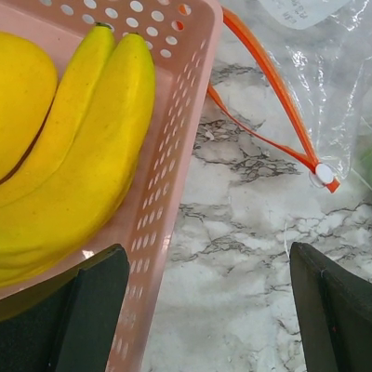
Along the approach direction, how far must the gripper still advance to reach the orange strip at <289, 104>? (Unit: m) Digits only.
0.136
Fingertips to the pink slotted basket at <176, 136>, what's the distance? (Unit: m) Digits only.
0.102
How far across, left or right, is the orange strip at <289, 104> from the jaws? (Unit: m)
right by 0.053
